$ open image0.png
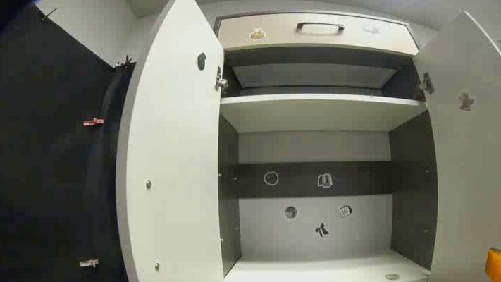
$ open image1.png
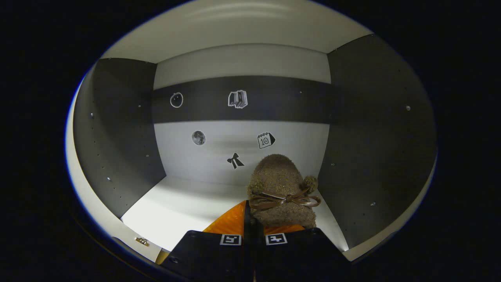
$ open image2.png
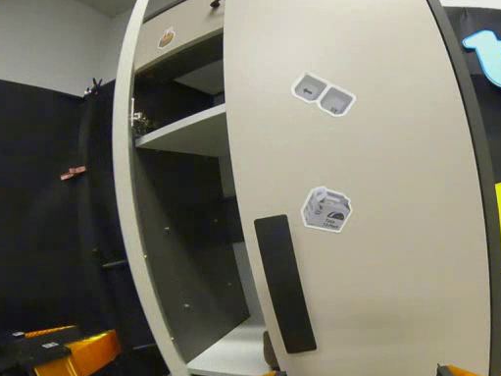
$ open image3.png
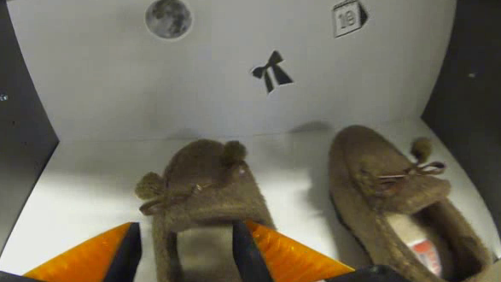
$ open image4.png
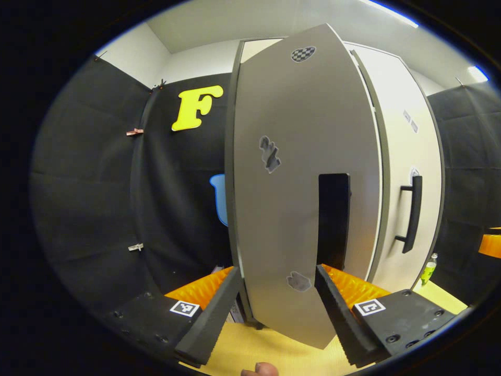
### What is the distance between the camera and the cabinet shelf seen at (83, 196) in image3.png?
9.2 in or so.

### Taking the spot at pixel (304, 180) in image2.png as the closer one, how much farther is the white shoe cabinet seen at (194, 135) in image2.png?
About 9.0 in.

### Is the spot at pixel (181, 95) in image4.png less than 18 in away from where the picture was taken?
no

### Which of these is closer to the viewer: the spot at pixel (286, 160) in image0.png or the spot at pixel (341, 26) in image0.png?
The nearer one is the spot at pixel (341, 26) in image0.png.

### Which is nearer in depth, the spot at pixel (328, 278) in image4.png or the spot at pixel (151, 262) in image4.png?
The spot at pixel (328, 278) in image4.png, by the look of it.

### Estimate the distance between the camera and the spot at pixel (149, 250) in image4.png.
It's roughly 31.0 in from the lens.

